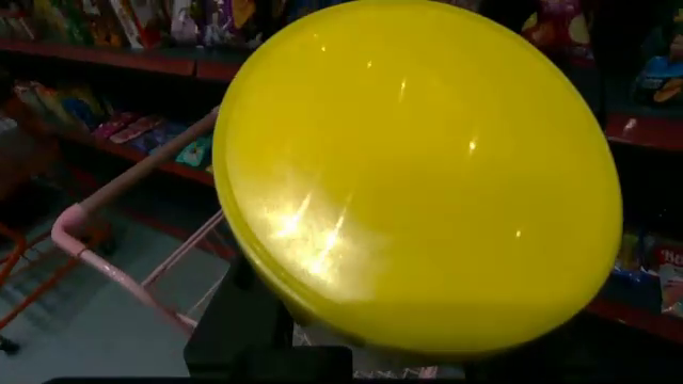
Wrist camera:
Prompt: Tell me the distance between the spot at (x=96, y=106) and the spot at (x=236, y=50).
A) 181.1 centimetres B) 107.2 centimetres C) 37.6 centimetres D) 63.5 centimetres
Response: B

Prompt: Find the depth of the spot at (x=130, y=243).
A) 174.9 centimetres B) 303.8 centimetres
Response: A

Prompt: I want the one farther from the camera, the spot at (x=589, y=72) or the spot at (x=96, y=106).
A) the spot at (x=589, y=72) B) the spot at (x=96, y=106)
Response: B

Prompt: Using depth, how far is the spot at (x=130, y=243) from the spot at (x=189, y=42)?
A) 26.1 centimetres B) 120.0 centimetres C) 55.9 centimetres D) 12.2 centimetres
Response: B

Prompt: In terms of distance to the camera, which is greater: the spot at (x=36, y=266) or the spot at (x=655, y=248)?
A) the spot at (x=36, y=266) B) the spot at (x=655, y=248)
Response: A

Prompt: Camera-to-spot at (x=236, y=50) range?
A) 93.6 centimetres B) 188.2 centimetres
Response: A

